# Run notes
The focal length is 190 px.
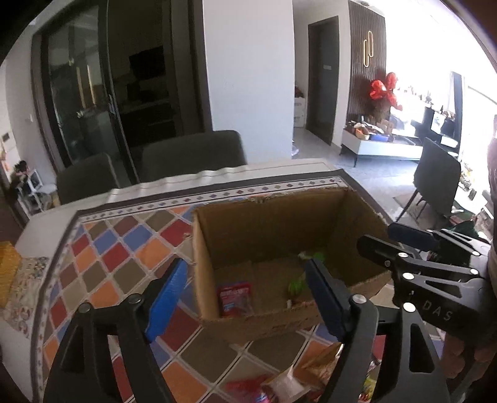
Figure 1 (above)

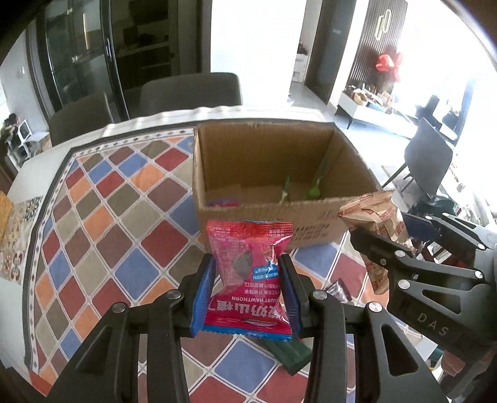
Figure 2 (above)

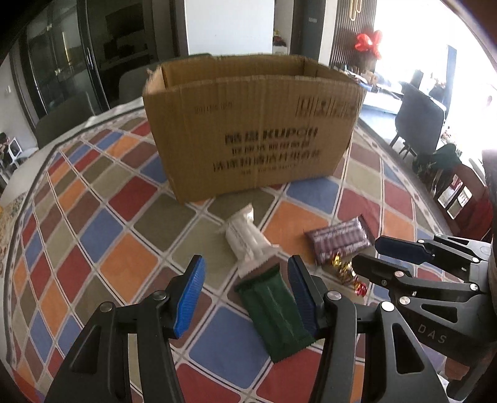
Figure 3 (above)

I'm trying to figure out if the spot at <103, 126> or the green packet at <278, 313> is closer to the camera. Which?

The green packet at <278, 313>.

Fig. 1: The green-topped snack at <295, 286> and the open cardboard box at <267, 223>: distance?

About 11.5 cm.

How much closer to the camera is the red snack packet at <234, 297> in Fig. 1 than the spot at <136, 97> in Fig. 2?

180.8 cm.

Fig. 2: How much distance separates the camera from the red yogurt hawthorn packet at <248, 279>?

About 9.6 cm.

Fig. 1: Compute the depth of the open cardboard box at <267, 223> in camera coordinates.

About 27.3 cm.

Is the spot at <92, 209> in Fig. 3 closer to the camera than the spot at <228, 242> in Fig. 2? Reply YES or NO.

NO.

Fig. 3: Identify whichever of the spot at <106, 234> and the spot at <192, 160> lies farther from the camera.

The spot at <106, 234>.

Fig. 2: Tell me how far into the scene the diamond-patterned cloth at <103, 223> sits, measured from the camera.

About 31.0 cm.

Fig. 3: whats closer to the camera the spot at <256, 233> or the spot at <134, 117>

The spot at <256, 233>.

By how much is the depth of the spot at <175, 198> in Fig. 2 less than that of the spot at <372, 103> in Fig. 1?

150.2 cm.

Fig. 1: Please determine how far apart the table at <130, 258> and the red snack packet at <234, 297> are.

About 25.5 cm.

